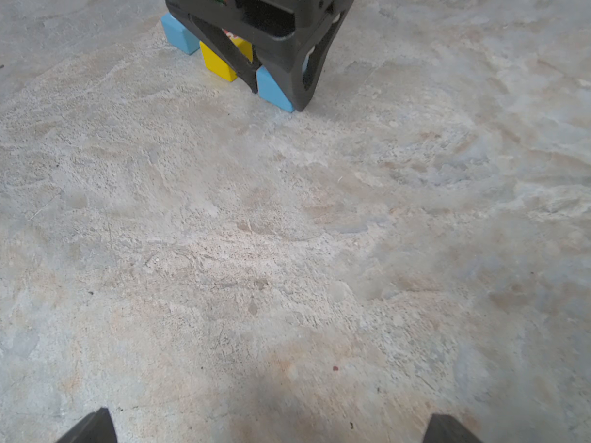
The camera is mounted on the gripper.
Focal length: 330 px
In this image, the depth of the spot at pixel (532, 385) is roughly 147 mm.
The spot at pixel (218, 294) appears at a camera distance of 170 mm.
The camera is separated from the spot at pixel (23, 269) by 181 mm.
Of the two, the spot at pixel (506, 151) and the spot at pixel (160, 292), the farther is the spot at pixel (506, 151).
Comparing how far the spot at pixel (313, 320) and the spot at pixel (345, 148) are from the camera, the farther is the spot at pixel (345, 148).
